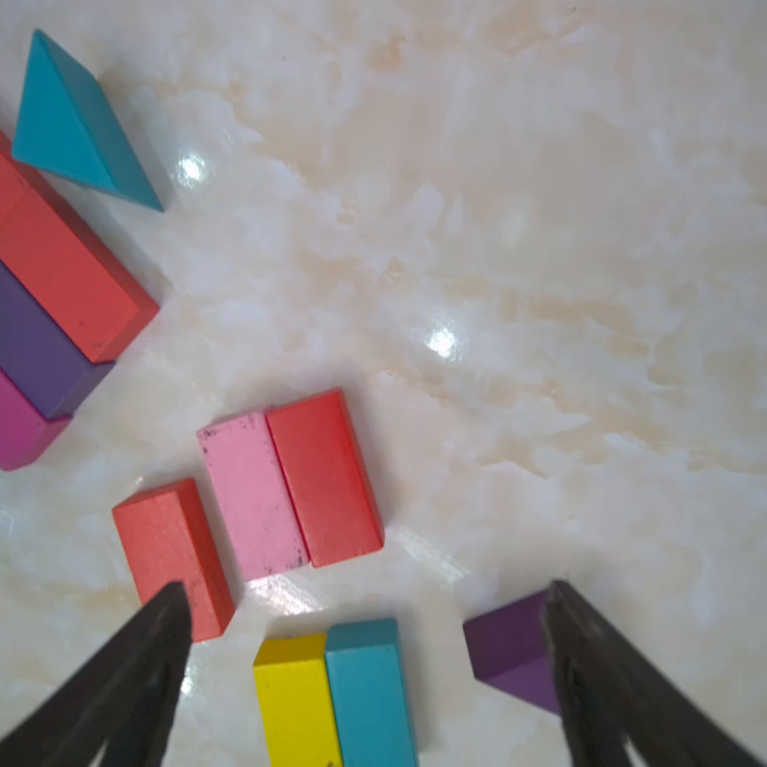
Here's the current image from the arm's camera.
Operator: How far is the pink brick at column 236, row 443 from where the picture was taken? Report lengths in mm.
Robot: 168
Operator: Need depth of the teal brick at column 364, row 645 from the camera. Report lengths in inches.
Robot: 6.7
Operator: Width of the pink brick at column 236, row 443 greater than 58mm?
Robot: No
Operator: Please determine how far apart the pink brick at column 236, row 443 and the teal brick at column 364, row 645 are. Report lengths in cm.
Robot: 9.1
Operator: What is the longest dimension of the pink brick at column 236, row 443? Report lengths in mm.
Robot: 60
